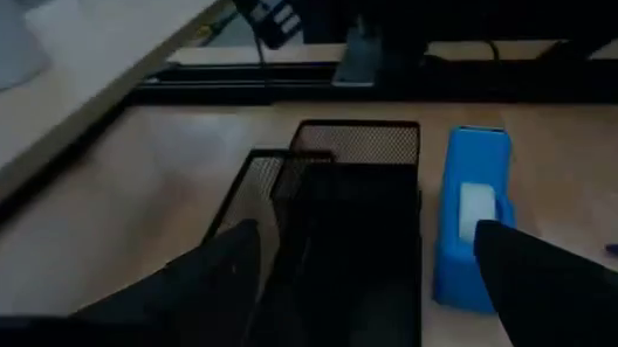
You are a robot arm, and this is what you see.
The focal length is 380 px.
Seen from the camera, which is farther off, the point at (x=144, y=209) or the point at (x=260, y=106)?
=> the point at (x=260, y=106)
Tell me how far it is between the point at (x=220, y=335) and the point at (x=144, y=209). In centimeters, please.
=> 30.8 cm
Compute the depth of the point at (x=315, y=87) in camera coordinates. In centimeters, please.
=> 46.5 cm
